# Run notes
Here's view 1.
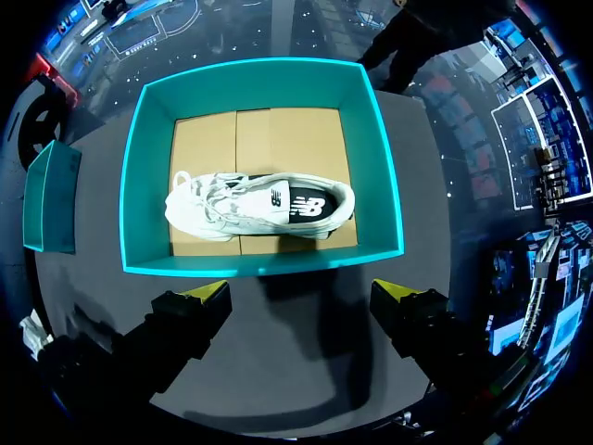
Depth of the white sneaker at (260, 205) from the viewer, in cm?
Estimated at 24.0 cm.

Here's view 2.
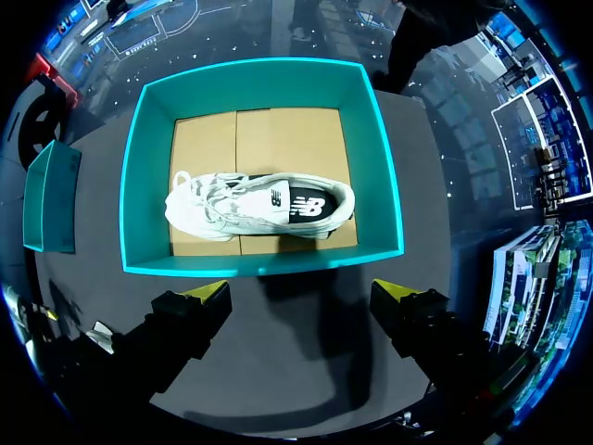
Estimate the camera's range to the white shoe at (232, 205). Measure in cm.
It's 24.2 cm away.

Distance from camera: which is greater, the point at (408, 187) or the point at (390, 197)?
It would be the point at (408, 187).

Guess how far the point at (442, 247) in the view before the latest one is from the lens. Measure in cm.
The camera is 38.6 cm from the point at (442, 247) in the view before the latest one.

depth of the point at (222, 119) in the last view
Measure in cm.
About 34.2 cm.

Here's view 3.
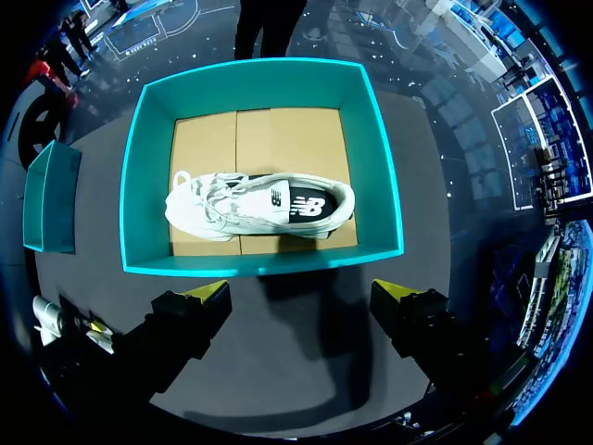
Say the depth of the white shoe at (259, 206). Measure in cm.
Estimated at 24.0 cm.

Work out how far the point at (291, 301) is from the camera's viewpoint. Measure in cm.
Approximately 33.4 cm.

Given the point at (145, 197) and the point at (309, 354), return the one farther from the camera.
The point at (309, 354) is further.

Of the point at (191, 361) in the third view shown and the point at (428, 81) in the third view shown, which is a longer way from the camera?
The point at (428, 81) in the third view shown is deeper.

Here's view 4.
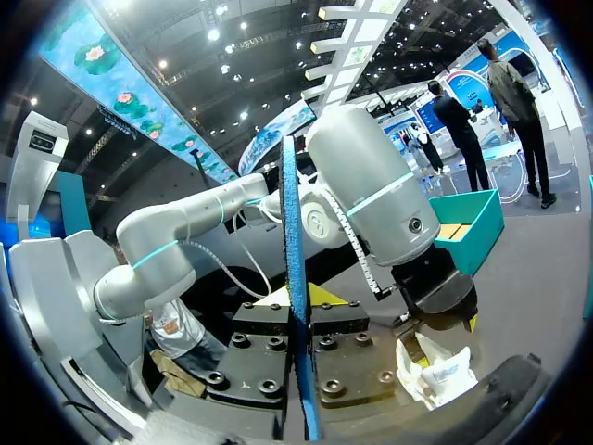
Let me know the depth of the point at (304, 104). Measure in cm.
Looks like 679.8 cm.

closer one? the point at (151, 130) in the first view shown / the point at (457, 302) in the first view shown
The point at (151, 130) in the first view shown is closest.

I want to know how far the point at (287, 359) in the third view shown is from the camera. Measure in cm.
Its depth is about 32.0 cm.

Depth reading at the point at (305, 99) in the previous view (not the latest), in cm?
It's roughly 33.6 cm from the lens.

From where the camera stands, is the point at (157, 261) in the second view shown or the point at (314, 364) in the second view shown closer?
That's the point at (157, 261) in the second view shown.

